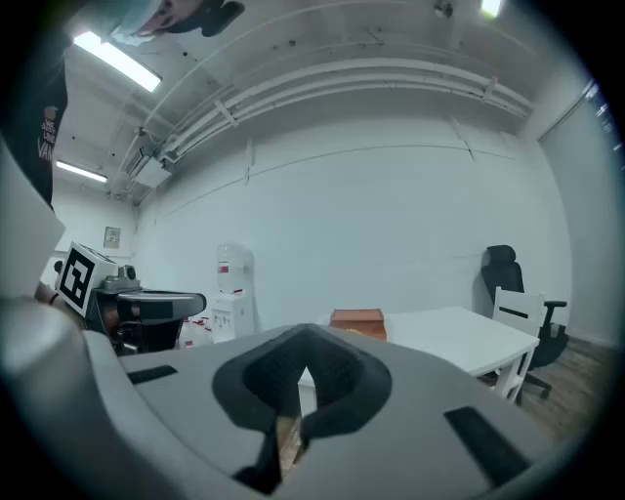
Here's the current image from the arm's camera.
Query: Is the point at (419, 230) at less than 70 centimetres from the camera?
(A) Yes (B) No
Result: (B) No
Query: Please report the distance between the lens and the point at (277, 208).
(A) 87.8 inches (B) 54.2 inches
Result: (B) 54.2 inches
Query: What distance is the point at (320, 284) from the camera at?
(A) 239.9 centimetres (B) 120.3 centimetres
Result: (B) 120.3 centimetres
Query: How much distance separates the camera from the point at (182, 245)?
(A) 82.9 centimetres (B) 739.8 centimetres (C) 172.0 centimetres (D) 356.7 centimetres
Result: (C) 172.0 centimetres
